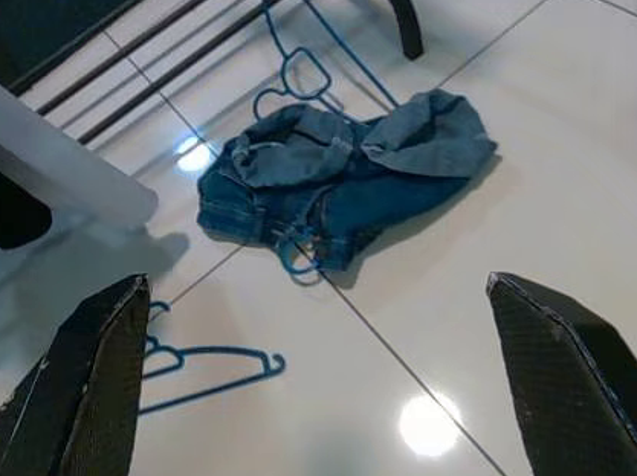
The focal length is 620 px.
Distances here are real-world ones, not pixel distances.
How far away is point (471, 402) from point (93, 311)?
2.162ft

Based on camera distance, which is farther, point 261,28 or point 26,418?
point 261,28

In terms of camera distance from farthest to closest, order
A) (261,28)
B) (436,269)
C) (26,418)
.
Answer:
(261,28)
(436,269)
(26,418)

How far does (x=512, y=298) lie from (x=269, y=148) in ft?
2.62

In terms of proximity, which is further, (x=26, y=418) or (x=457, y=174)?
(x=457, y=174)

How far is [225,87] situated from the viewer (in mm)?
999

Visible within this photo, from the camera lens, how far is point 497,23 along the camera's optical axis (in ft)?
3.01

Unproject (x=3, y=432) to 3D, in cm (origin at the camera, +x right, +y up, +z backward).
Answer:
(-3.8, -2.4, -7.2)

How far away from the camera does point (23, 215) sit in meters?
0.86

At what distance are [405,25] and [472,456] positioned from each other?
0.60 m

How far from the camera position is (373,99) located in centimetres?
93.3

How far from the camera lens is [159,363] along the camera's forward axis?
2.661 ft

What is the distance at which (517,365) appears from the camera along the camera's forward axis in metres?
0.11

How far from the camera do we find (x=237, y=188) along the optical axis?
34.62 inches

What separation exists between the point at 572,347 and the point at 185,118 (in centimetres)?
97.4

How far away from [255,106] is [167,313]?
1.208 feet

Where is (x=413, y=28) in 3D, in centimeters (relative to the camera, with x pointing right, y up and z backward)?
(14.0, 31.1, -91.2)

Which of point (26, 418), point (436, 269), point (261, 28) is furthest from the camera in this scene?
point (261, 28)

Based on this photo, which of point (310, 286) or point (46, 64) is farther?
point (46, 64)

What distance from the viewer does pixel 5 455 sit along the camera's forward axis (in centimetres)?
6.9

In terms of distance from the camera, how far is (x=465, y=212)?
0.80 m

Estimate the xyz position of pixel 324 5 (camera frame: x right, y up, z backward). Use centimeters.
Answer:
(1.0, 39.6, -103.4)

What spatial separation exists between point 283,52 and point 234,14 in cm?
15.8
